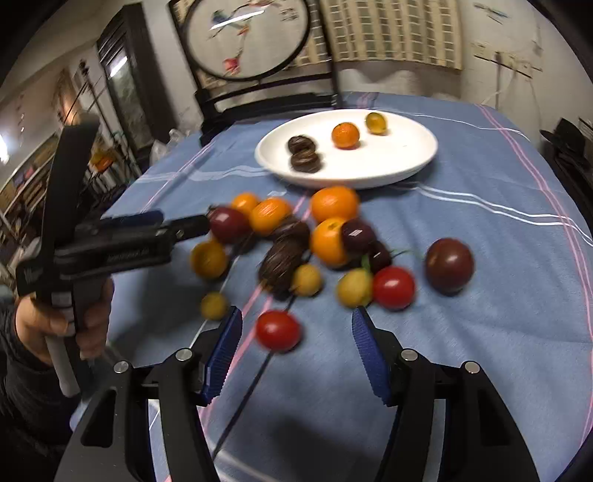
Operator: Width across the red tomato at <278, 330>, please.
Robot: It measures about 3.2 cm.
